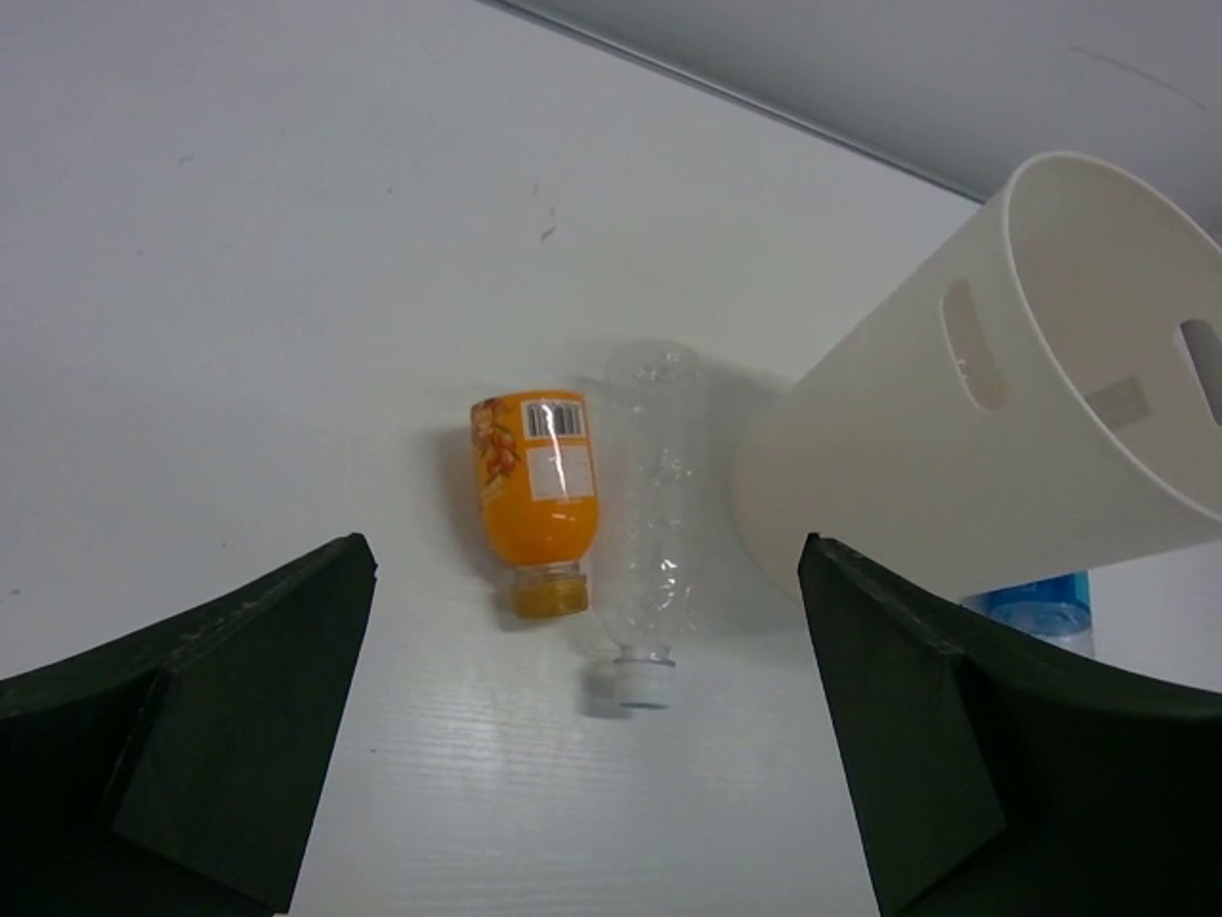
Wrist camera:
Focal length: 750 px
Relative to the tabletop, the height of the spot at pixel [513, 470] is six centimetres.
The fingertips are twenty-six centimetres off the tabletop.
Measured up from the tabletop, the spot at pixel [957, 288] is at twenty-one centimetres.
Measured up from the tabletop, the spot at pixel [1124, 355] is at seventeen centimetres.
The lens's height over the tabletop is thirty-nine centimetres.
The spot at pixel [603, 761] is zero centimetres above the tabletop.
